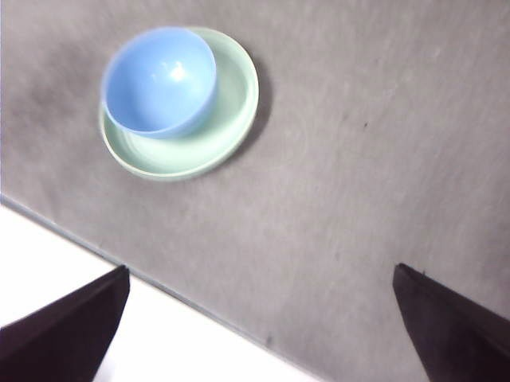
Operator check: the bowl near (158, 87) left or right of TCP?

left

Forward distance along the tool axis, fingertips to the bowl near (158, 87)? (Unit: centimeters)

36.2 cm

